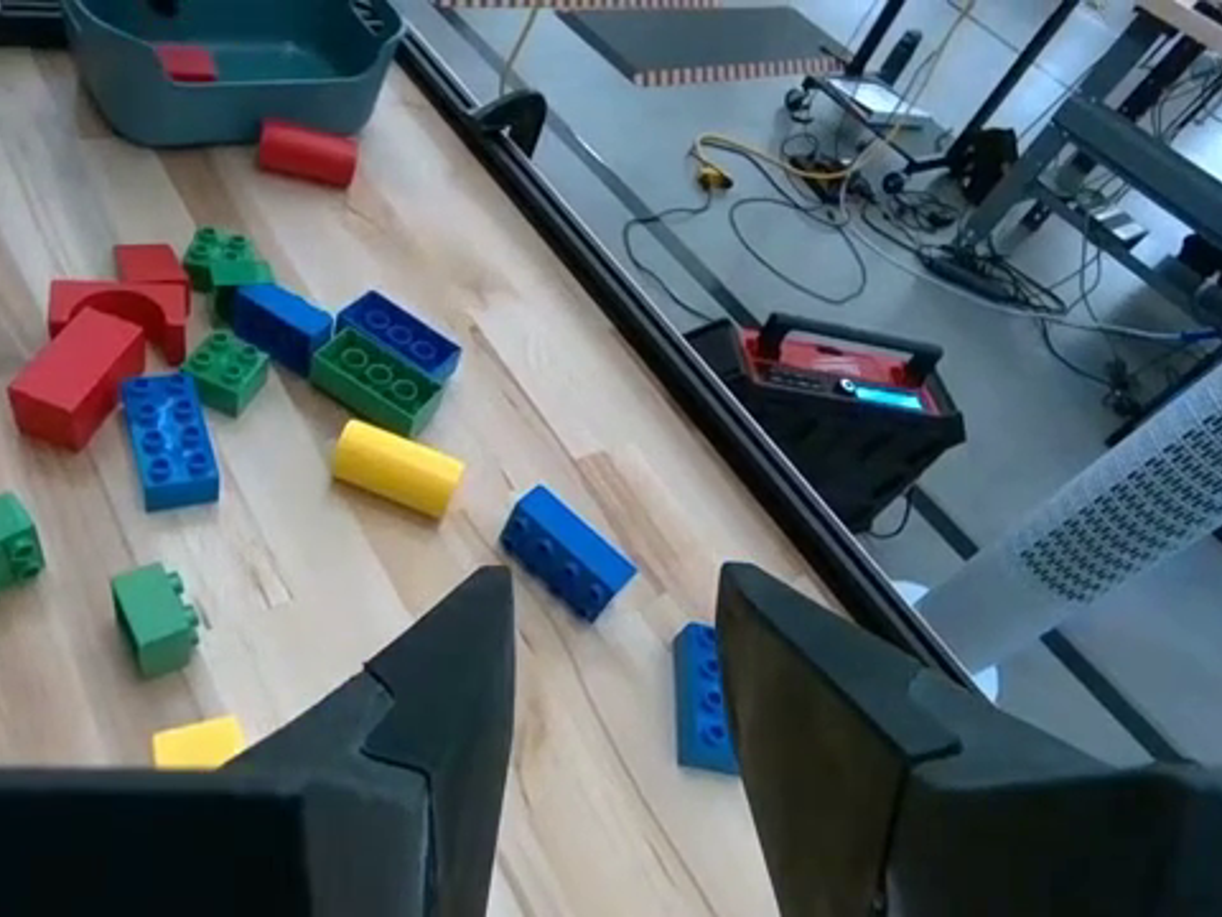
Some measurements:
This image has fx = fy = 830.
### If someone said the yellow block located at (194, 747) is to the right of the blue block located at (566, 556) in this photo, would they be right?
no

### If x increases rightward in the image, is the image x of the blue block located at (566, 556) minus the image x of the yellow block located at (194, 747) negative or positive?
positive

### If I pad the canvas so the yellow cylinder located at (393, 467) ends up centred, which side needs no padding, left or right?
right

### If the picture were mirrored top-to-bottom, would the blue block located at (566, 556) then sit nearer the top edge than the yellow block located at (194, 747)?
no

